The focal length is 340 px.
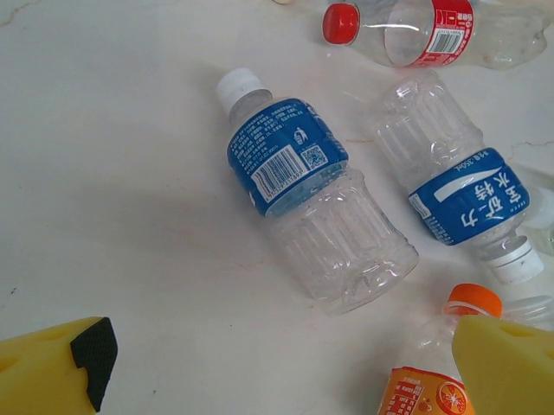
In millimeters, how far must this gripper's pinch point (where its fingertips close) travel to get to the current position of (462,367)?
48

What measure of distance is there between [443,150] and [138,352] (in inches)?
8.82

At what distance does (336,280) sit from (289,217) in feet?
0.141

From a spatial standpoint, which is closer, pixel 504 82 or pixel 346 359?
pixel 346 359

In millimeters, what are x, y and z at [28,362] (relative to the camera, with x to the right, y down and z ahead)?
(-49, 31, 67)

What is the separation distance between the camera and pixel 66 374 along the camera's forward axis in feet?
0.245

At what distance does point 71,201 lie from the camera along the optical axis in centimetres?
19.9

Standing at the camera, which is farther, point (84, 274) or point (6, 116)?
point (6, 116)

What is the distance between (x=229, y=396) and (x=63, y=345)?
13.3cm

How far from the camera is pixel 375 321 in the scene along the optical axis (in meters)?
0.223

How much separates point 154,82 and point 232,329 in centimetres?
18.0

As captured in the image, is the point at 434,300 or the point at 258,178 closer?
the point at 258,178

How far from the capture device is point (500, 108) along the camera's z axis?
1.148 ft

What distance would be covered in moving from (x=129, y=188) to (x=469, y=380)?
19.7 cm

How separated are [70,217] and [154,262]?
55 millimetres

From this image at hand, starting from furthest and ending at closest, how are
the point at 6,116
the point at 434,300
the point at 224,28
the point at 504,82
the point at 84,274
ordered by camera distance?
the point at 504,82
the point at 224,28
the point at 434,300
the point at 6,116
the point at 84,274

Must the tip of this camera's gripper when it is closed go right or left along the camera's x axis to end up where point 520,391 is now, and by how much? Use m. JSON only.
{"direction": "right", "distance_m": 0.048}

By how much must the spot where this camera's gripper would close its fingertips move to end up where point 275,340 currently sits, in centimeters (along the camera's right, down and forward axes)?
(-0.3, 4.4, 10.8)

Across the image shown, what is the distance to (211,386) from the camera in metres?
0.183

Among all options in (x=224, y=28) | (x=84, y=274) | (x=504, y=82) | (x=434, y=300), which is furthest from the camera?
(x=504, y=82)

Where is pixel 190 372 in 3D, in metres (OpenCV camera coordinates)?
(-0.047, 0.089, 0.183)

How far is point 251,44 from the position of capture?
28.6 cm

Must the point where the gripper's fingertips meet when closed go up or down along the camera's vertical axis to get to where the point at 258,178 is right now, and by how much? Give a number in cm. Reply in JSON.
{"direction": "up", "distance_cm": 5.1}

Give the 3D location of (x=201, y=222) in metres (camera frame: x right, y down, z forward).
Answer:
(-0.048, 0.010, 0.216)

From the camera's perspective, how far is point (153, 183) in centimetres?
21.7

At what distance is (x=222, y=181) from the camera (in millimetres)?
231

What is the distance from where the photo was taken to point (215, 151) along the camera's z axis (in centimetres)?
23.8
